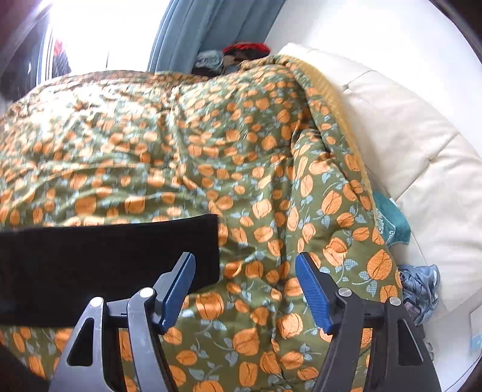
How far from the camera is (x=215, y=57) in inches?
56.74

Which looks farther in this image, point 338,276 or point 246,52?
point 246,52

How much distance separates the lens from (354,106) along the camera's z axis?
524mm

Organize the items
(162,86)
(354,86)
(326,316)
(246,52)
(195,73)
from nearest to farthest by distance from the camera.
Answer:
(326,316) → (354,86) → (162,86) → (246,52) → (195,73)

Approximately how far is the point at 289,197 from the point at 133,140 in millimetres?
475

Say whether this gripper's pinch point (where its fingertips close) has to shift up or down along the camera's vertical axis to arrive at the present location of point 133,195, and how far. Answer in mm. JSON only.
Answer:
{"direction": "up", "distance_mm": 63}

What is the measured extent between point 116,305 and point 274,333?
285 mm

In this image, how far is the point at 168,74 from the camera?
2.988ft

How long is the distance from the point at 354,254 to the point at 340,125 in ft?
1.187

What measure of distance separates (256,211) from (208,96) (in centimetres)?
52.2

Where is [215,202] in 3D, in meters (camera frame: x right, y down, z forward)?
(-0.063, -0.011, 0.412)

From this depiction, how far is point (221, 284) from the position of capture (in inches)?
11.68

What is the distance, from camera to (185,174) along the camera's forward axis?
0.417 meters

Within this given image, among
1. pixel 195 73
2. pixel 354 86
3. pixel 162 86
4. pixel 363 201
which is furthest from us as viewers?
pixel 195 73

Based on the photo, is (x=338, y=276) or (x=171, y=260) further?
(x=171, y=260)

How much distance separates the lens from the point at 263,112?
21.84 inches

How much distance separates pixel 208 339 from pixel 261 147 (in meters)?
0.506

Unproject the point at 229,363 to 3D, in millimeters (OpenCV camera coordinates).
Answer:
(-22, 238, 207)

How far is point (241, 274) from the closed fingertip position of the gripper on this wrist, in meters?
0.204

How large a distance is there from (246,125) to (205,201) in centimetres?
31.4

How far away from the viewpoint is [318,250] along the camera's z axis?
1.029 ft

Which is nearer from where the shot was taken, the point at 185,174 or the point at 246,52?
the point at 185,174

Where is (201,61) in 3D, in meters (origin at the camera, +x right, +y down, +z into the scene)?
(-0.444, -1.523, 1.450)

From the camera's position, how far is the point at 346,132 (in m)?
0.429

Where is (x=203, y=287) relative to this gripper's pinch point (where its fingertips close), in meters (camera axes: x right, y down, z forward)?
(-0.068, 0.097, 0.157)

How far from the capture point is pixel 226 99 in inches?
23.36

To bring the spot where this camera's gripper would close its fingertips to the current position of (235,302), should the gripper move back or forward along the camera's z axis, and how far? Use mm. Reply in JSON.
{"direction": "forward", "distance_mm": 156}
